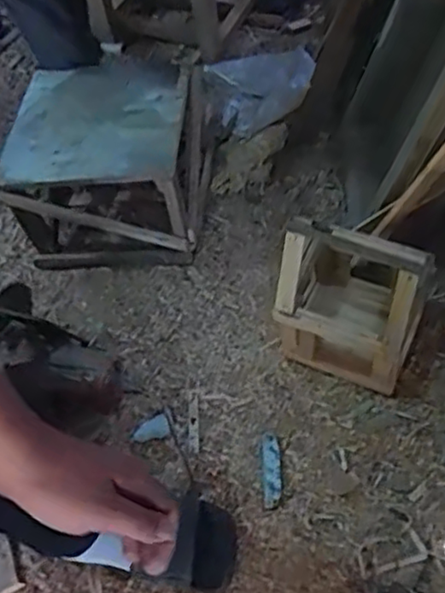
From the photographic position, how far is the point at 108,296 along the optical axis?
1.252 meters

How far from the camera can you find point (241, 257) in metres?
1.275

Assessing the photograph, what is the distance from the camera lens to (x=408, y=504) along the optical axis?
3.149 ft

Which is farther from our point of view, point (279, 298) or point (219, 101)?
point (219, 101)

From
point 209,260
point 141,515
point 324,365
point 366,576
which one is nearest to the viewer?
point 141,515

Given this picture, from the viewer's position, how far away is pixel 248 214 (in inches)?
51.53

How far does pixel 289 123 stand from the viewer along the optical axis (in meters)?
1.434

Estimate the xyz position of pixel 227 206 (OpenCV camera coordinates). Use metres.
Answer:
(0.014, -0.182, 1.329)

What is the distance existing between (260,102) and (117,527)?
1.199m

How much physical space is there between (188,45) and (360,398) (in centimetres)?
105.1

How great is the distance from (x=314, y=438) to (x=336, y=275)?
30.0 centimetres

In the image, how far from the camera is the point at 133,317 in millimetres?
1222

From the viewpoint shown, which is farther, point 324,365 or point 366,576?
point 324,365

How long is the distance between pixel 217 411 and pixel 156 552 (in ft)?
1.908

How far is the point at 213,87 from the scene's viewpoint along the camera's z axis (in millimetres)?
1551

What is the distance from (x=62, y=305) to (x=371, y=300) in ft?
1.916

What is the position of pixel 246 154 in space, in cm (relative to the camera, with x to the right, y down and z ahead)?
(5.4, -30.4, 139.0)

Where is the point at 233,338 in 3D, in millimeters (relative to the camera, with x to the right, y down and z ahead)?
(23, 75, 1180)

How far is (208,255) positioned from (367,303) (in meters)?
0.333

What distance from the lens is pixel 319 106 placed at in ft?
4.591

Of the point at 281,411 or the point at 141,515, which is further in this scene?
the point at 281,411

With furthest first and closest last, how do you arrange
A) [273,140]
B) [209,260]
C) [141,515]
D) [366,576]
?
[273,140] → [209,260] → [366,576] → [141,515]

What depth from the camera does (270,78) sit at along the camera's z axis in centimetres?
151.5
